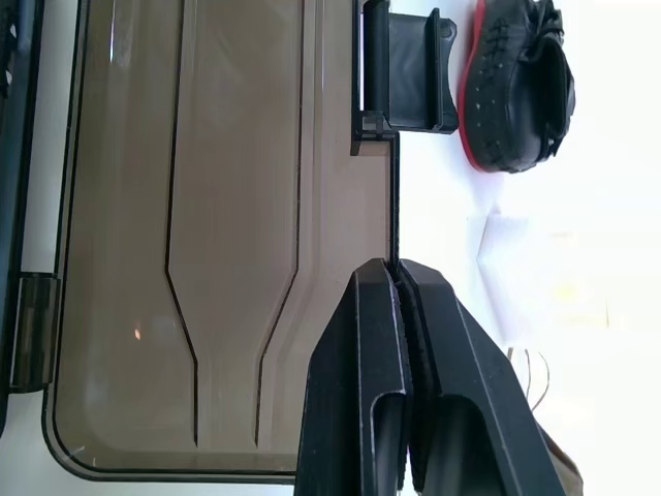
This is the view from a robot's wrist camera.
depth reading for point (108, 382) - 13.7 cm
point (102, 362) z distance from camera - 13.7 cm
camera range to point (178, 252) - 13.8 cm
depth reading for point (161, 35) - 14.6 cm
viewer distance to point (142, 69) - 14.5 cm
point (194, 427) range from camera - 13.3 cm
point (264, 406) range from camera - 13.7 cm
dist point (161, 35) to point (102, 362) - 11.7 cm
